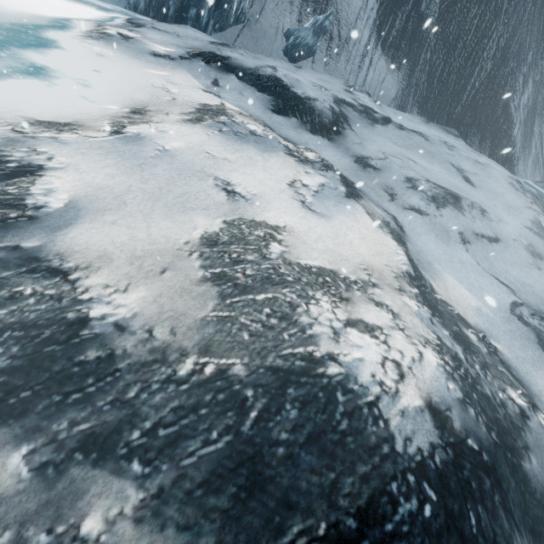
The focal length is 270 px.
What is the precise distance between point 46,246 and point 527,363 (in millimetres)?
5018

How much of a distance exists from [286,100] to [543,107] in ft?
61.5

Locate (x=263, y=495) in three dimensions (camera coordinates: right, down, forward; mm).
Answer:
(-39, 980, 1194)

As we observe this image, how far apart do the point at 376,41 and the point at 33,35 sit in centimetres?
1356

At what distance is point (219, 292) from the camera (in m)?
1.92

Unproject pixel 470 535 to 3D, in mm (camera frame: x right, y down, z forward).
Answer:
(929, 1236, 1273)

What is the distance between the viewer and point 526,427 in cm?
200

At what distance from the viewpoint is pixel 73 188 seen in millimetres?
2516

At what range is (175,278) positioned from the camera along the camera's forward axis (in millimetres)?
2000

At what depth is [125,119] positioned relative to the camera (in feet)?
12.9

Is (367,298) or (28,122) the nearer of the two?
(367,298)

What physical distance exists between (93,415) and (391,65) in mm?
16988

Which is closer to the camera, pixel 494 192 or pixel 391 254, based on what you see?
pixel 391 254

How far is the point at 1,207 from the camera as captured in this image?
7.16ft

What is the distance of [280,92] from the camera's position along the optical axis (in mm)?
7051

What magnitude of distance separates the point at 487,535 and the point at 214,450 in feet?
4.53

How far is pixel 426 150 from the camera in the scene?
9.51 metres

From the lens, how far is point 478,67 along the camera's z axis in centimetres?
1352

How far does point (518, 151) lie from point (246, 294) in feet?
63.7

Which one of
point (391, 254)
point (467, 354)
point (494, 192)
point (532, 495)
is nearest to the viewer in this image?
point (532, 495)

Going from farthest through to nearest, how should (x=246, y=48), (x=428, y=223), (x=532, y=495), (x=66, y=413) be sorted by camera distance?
(x=246, y=48), (x=428, y=223), (x=532, y=495), (x=66, y=413)

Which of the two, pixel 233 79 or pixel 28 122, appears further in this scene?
pixel 233 79

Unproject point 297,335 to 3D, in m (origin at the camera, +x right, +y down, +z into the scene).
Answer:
(0.16, 0.39, 1.65)
